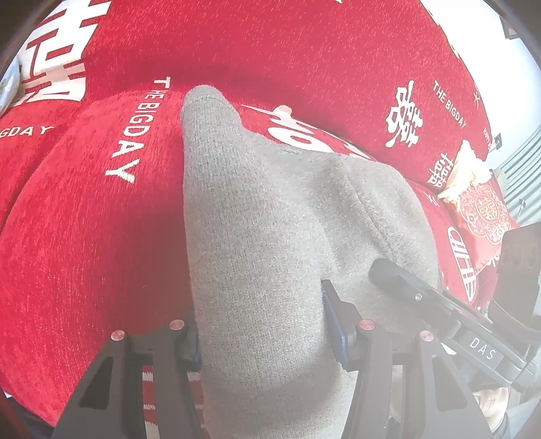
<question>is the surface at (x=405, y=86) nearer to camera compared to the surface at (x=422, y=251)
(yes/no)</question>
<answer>no</answer>
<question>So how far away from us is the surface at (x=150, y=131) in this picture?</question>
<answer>195 millimeters</answer>
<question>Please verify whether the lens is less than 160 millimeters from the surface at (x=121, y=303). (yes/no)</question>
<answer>yes</answer>
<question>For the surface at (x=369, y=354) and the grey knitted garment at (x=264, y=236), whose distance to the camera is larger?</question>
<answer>the grey knitted garment at (x=264, y=236)</answer>
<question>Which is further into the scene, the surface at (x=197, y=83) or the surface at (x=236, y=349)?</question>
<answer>the surface at (x=197, y=83)</answer>
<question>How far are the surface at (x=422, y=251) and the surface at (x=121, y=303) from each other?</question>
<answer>209 millimeters</answer>
